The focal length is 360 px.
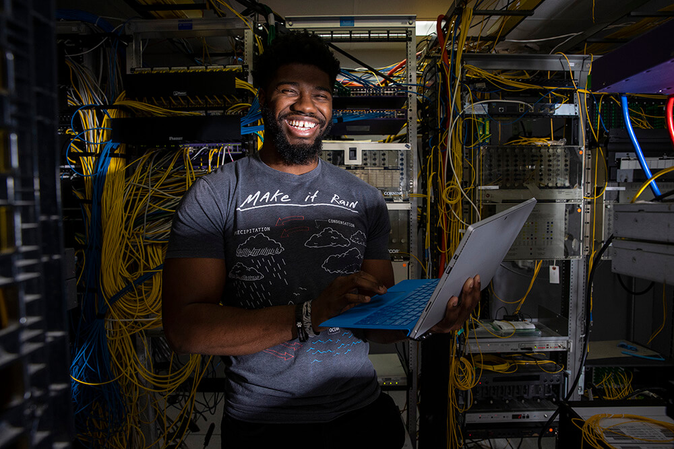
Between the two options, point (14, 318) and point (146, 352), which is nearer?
point (14, 318)

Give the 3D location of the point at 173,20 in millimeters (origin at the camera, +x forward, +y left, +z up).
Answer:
(1934, 890, 1112)

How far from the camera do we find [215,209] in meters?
1.05

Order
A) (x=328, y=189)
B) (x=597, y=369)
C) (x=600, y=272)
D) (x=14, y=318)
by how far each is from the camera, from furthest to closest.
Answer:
(x=600, y=272) → (x=597, y=369) → (x=328, y=189) → (x=14, y=318)

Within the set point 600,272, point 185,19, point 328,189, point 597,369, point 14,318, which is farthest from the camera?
point 600,272

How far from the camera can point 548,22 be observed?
2990mm

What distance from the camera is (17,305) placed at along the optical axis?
0.24 metres

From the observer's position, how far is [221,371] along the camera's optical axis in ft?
9.92

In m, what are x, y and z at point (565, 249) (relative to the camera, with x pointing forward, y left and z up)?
(2.11, -1.36, -0.15)

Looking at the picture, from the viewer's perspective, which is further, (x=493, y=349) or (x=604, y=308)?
(x=604, y=308)

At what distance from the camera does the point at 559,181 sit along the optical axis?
6.91 feet

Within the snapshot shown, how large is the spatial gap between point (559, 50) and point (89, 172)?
12.6ft

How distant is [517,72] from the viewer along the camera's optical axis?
95.7 inches

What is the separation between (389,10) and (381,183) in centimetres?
173

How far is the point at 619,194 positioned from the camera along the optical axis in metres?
2.21

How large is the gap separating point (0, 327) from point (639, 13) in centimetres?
302

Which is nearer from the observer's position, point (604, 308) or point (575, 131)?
point (575, 131)

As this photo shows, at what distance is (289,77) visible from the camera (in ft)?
3.88

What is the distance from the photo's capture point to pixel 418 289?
0.98 metres

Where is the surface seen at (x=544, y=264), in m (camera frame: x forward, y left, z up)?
(2.77, -1.62, -0.31)

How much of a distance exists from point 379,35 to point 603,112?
1.49 metres

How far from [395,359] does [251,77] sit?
1939 mm

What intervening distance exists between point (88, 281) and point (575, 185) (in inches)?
111
